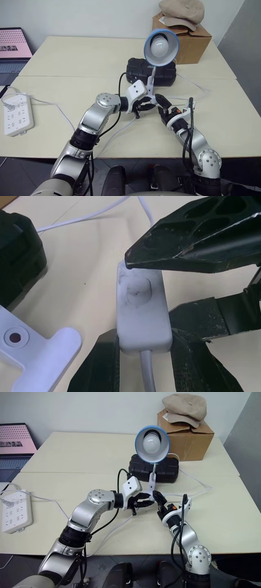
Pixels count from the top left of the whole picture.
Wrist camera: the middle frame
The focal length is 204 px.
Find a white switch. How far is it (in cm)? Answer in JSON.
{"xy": [141, 313], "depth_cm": 9.1}
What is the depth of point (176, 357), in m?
0.083
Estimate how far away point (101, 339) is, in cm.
8.3
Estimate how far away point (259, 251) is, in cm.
6.3
